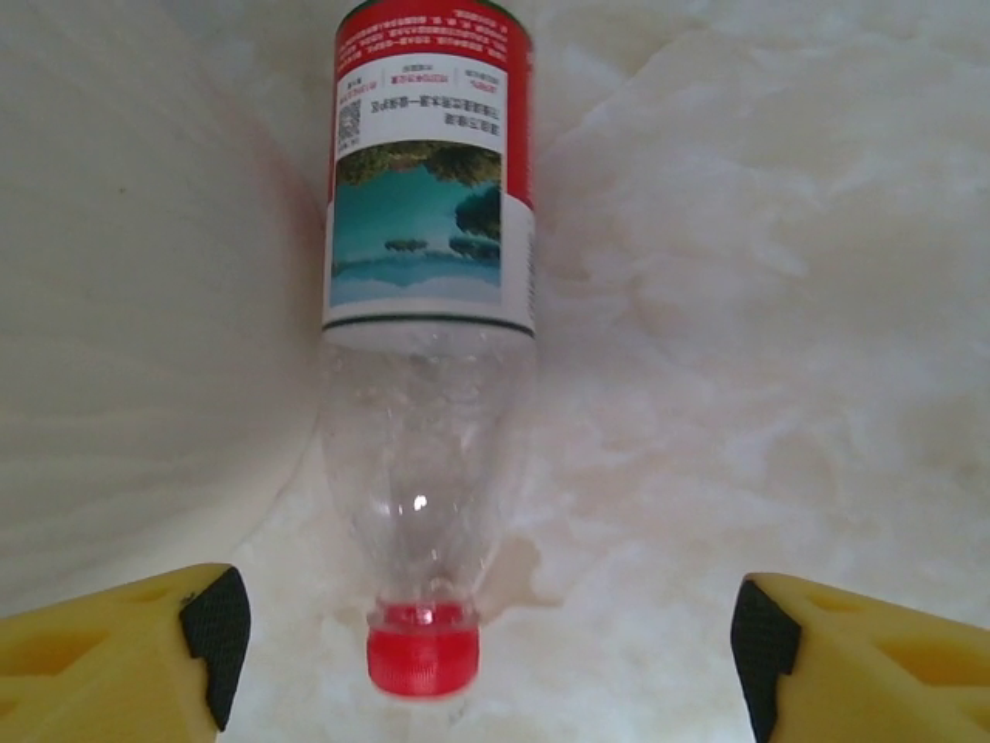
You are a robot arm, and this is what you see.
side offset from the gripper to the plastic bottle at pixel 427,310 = 1.6 centimetres left
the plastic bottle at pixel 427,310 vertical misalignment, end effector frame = 1.9 centimetres up
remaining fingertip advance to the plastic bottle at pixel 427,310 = 7.8 centimetres
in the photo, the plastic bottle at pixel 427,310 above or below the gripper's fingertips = above
